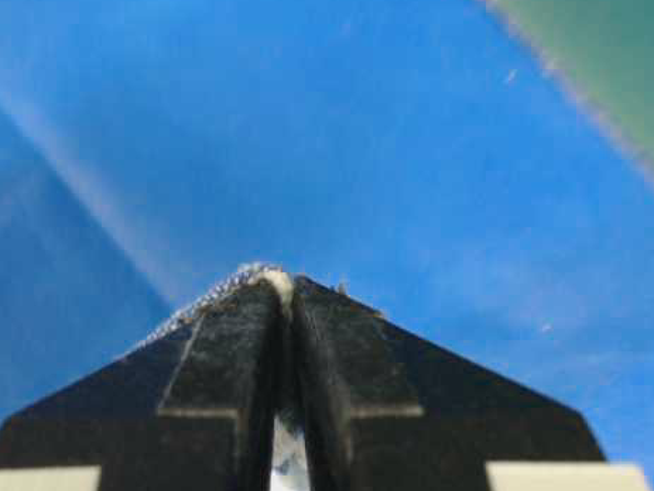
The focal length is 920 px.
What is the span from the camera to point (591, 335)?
302mm

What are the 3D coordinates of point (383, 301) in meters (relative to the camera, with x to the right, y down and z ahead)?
(0.018, 0.018, 0.299)

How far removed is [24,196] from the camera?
0.293m

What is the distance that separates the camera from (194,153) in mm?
302

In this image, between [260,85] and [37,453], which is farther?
[260,85]

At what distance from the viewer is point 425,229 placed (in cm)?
30.5

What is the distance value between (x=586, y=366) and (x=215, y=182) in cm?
13.4

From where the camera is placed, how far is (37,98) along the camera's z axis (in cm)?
30.1

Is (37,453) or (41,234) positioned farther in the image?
(41,234)

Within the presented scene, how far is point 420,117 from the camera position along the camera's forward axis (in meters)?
0.314

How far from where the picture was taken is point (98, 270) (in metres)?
0.290

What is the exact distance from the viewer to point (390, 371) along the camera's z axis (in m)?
0.099

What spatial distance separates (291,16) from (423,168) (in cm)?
7.0

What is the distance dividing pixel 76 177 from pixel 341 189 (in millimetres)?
86

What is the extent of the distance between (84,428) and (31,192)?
0.226 metres

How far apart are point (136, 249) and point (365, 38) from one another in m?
0.107

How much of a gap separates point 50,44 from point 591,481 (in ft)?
0.886

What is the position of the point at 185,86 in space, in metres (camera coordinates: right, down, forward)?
(-0.047, -0.053, 0.308)

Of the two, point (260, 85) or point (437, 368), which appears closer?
point (437, 368)

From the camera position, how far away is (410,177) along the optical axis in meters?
0.309

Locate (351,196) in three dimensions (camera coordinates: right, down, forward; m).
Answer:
(0.008, -0.016, 0.305)
